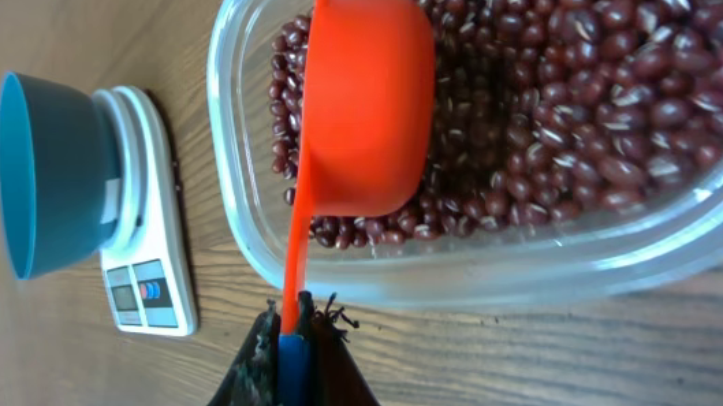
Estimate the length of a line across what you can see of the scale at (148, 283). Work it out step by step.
Real size ≈ 20.8 cm
Opposite edges: (117, 88), (155, 334)
Size in the image = √((155 − 117)² + (334 − 88)²) = 249 px
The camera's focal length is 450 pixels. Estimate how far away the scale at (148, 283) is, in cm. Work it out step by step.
Depth = focal length × real size / size in the image = 450 × 20.8 / 249 = 37.6 cm
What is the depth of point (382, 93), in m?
0.106
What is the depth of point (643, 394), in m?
0.136
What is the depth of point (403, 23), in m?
0.111
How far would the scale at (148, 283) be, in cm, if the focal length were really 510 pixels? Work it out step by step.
Depth = focal length × real size / size in the image = 510 × 20.8 / 249 = 42.6 cm
